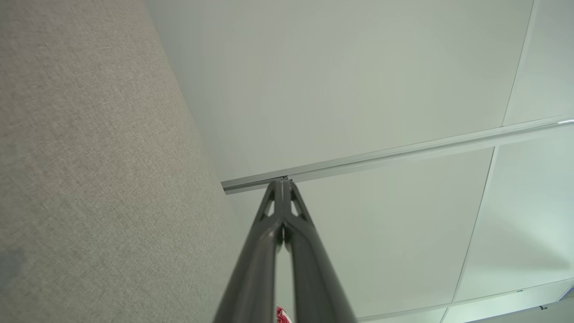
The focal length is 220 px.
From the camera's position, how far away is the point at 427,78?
536 mm

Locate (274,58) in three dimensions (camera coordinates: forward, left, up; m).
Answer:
(0.534, 0.025, 0.241)

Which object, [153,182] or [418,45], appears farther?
[418,45]

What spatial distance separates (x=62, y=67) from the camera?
156 millimetres

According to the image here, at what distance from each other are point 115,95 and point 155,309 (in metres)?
0.204

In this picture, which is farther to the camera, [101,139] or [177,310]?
[177,310]

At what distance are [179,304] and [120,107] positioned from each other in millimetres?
214

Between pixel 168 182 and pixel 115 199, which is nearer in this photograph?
pixel 115 199

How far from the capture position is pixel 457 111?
1.862 ft

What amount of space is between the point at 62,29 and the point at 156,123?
0.118 m

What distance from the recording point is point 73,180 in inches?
5.89

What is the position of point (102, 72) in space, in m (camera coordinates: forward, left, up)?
(0.194, 0.167, 0.078)

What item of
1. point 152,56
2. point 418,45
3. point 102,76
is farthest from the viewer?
point 418,45

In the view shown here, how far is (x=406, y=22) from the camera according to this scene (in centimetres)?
48.7

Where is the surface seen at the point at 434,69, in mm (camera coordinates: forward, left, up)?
(523, -367, 216)

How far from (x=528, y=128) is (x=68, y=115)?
0.962m

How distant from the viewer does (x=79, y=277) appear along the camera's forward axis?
14.0 centimetres

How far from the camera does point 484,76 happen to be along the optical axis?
0.519 meters

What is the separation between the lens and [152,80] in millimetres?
270

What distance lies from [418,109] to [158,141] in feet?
1.998

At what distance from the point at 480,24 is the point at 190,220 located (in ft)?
2.310

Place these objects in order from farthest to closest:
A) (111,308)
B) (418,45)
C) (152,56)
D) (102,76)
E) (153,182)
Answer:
(418,45) → (152,56) → (153,182) → (102,76) → (111,308)

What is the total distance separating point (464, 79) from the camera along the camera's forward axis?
526 millimetres
